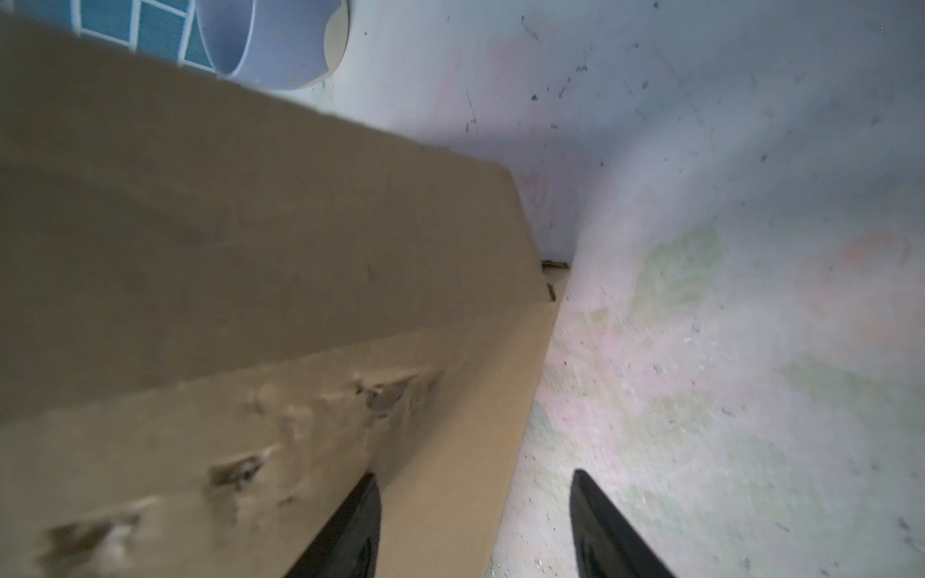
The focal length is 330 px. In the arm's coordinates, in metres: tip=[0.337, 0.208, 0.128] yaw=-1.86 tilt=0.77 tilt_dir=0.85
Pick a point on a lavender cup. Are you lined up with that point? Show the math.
Lavender cup: at (270, 45)
Spot straight below the gripper: (603, 373)
Offset right in the image ≈ -0.210 m
Offset up in the image ≈ 0.192 m
Image right, in the arm's axes = (cos(yaw), sin(yaw)) = (cos(-1.86), sin(-1.86)) = (-0.285, -0.958)
Image up, in the arm's axes = (-sin(yaw), cos(yaw)) = (0.958, -0.285)
Move = offset right · image right + offset up · image up = -0.210 · (-0.285, -0.958) + 0.192 · (0.958, -0.285) = (0.244, 0.146) m
Target = tip + move = (0.337, 0.208) + (0.244, 0.146) = (0.581, 0.354) m
Distance to move = √(0.244² + 0.146²) = 0.284 m
Lined up (within 0.02 m)? 0.284 ≥ 0.02, so no
